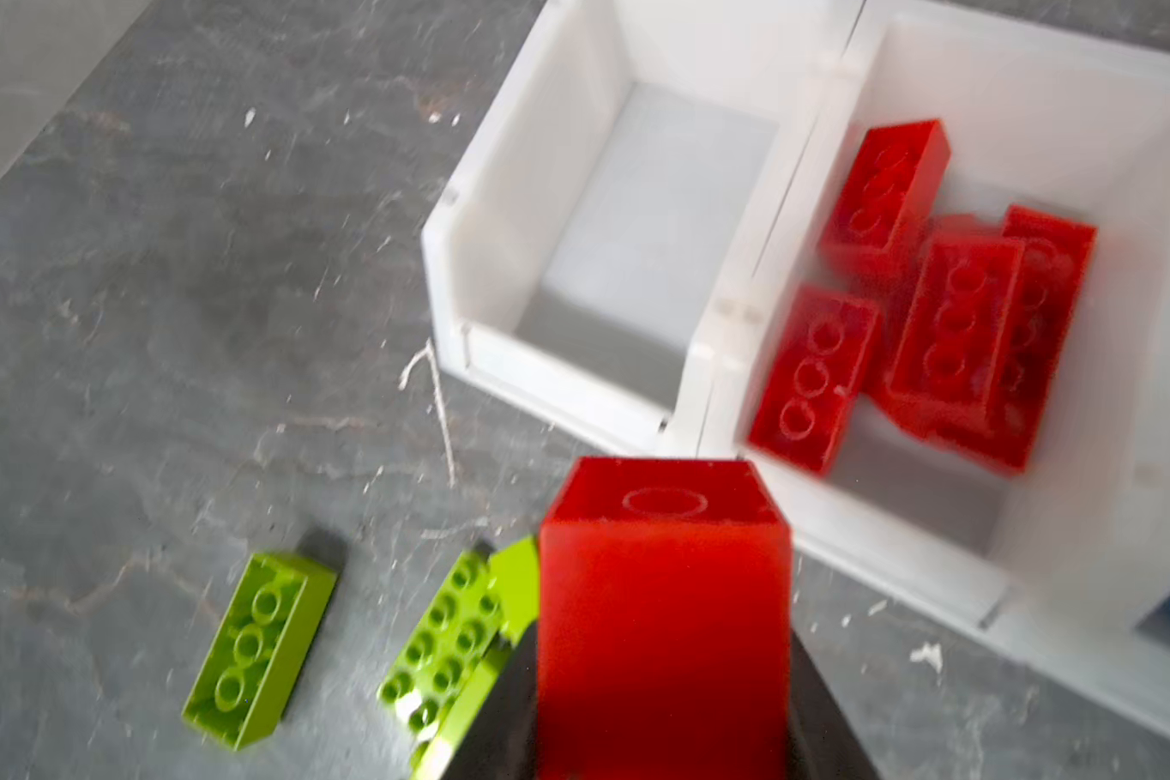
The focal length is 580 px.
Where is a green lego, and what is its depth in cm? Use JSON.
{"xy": [263, 637], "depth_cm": 24.5}
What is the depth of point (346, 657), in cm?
25.7
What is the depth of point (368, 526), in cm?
27.2
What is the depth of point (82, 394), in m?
0.325
